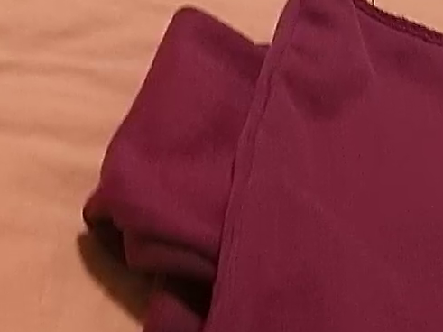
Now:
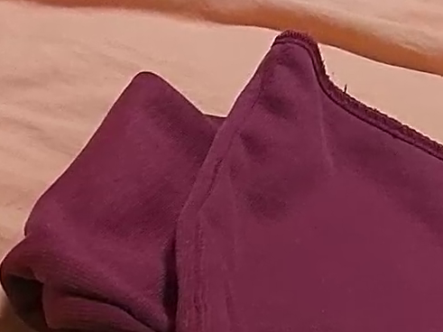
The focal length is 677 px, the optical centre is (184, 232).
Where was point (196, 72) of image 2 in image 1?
[227, 6]
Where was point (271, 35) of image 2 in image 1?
out of view
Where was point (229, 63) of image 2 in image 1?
out of view
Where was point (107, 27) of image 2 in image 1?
out of view
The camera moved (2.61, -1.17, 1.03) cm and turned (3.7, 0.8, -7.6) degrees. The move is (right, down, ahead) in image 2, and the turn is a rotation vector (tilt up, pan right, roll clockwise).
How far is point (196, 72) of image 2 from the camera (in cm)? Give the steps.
Same point in image 1: (227, 6)
Lens distortion: too large to triangulate
Estimated depth ≈ 35.6 cm
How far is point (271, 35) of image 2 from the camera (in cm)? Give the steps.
Same point in image 1: out of view, so can't triangulate
Estimated depth ≈ 42.4 cm
